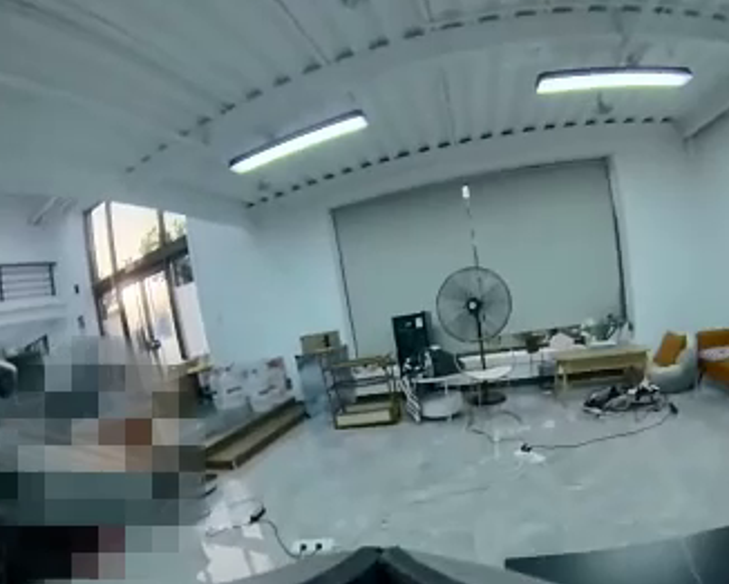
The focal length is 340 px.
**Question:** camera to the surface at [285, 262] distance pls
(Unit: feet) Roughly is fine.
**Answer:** 16 feet.

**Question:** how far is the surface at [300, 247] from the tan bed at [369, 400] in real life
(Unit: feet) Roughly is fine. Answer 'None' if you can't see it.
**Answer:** None

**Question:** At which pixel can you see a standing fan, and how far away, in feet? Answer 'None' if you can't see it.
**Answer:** [470, 303], 12 feet

